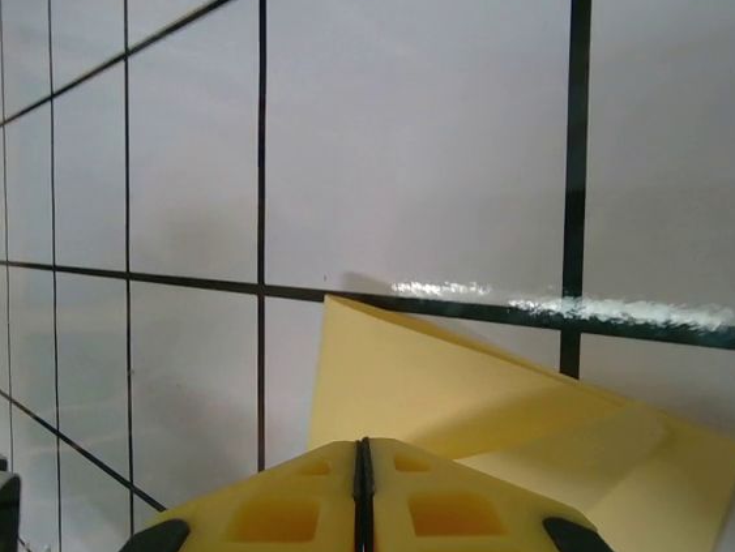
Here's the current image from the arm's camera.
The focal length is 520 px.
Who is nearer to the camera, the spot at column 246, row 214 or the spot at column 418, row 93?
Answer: The spot at column 418, row 93
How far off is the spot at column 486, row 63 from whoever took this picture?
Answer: Approx. 0.114 m
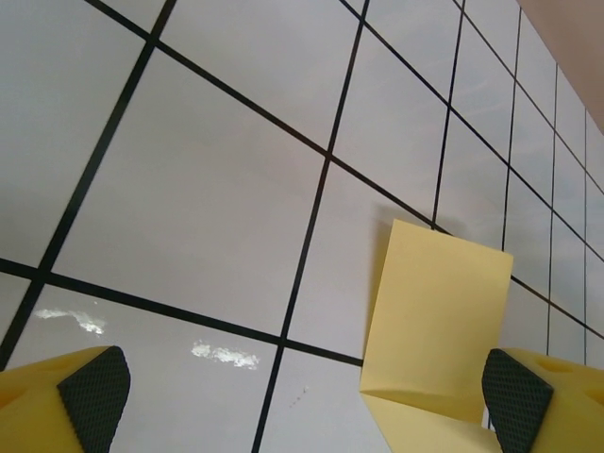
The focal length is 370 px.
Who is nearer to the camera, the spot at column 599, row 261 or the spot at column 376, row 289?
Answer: The spot at column 376, row 289
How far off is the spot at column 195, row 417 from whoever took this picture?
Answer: Approx. 0.145 m
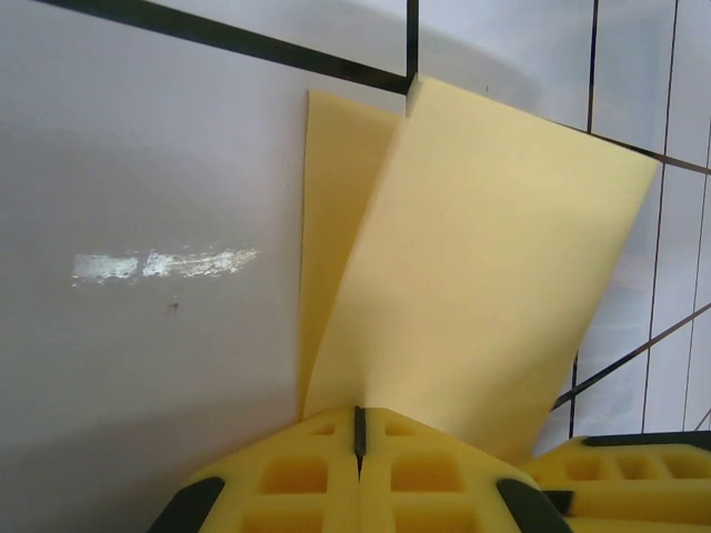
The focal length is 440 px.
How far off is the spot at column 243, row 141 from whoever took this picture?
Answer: Approx. 0.073 m
